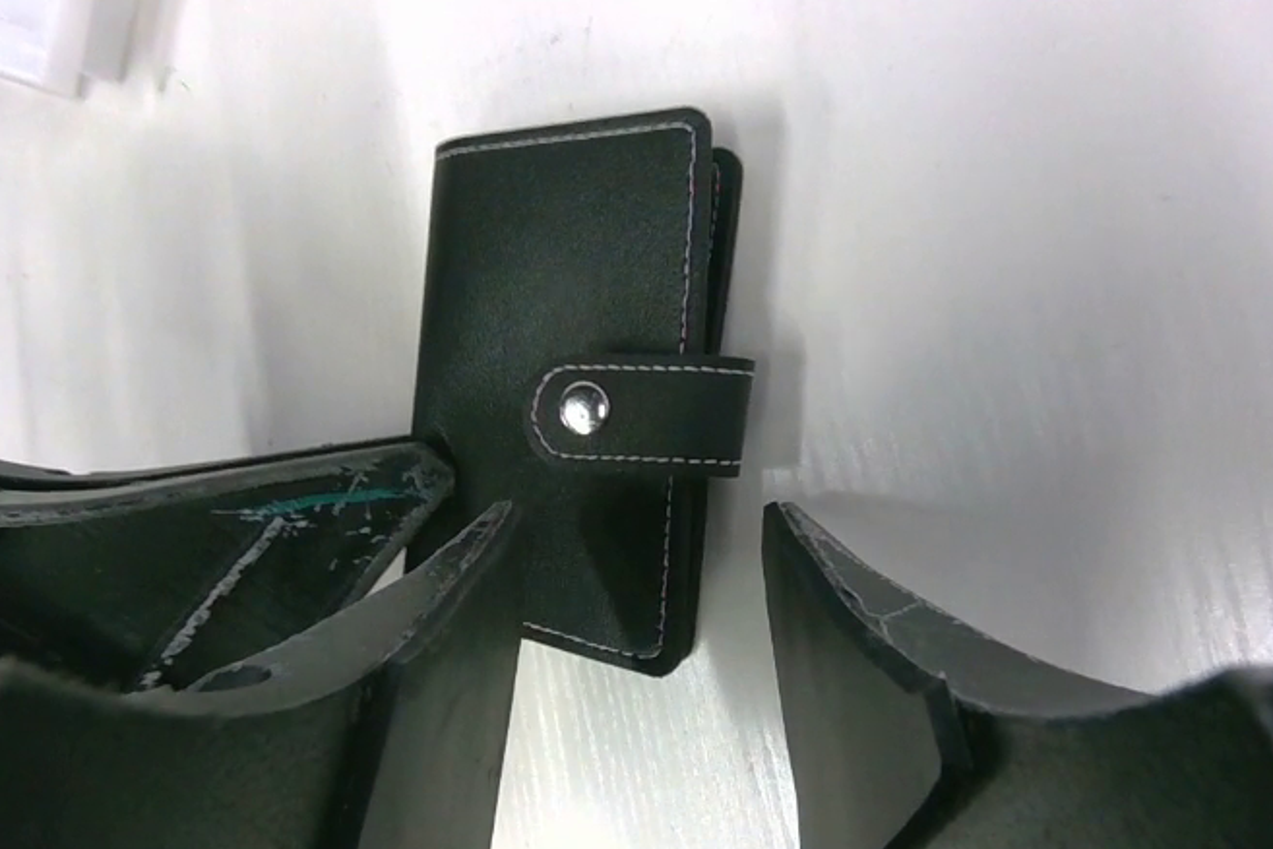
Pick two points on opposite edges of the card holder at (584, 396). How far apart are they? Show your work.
Physical size ≈ 10.5 cm
Opposite edges: (561, 646), (606, 121)
Apparent size = sqrt((606 - 561)^2 + (646 - 121)^2) = 527 px
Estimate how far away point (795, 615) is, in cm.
11.6
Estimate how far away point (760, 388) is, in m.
0.163
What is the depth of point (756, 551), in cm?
16.2
